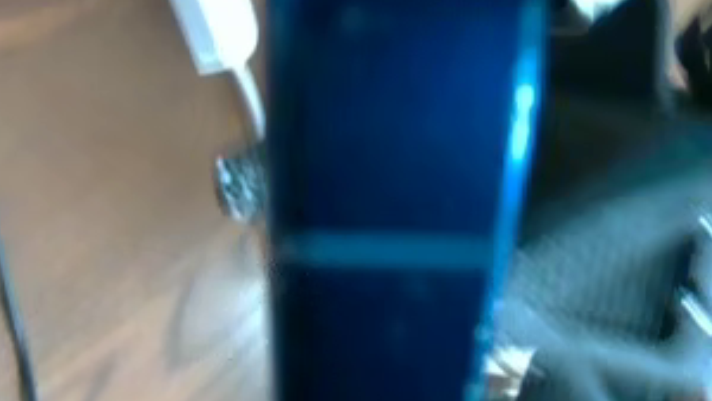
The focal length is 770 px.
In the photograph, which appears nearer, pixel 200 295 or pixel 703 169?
pixel 703 169

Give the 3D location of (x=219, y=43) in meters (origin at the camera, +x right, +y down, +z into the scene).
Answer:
(-0.095, -0.109, 0.536)

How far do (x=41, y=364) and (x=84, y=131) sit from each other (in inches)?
5.34

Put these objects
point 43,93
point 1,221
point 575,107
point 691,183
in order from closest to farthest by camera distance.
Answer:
1. point 691,183
2. point 575,107
3. point 1,221
4. point 43,93

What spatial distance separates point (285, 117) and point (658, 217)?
0.461 ft

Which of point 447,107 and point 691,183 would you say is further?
point 691,183

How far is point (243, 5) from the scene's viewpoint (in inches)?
22.18

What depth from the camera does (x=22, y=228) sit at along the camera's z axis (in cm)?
40.6

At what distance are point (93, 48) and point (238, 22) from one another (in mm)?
124

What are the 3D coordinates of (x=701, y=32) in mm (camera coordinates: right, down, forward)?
(118, -58, 265)

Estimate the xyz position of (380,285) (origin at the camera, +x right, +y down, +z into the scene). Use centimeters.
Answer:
(0.2, 0.5, 4.9)

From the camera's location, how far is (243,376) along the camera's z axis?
0.557 m

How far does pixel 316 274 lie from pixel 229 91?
54.7 cm

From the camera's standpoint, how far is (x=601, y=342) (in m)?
0.174

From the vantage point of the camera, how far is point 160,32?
52.0cm

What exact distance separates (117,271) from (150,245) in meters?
0.033

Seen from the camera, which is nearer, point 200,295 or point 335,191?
point 335,191

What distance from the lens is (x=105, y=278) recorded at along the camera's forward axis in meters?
0.453

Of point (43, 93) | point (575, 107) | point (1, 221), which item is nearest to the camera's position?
point (575, 107)

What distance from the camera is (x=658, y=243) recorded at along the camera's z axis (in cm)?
17.2

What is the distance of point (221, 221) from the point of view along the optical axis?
55.7 centimetres

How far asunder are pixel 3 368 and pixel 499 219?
0.396 meters

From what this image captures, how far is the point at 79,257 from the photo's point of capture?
1.437ft
